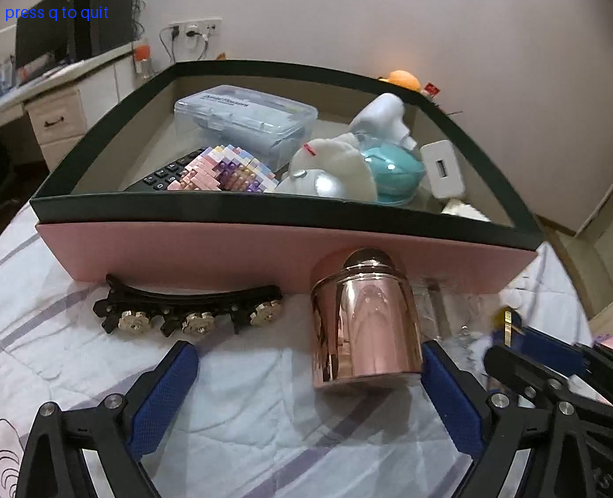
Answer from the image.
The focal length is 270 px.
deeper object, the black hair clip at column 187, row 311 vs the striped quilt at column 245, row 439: black hair clip
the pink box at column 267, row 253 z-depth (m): 0.11
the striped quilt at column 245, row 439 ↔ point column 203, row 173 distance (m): 0.12
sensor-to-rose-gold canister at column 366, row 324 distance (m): 0.09
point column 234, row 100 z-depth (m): 0.16
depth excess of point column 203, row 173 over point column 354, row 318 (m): 0.03
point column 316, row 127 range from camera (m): 0.26
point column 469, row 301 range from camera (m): 0.14
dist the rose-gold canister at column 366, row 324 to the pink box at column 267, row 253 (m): 0.05
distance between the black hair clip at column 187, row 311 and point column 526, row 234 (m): 0.18
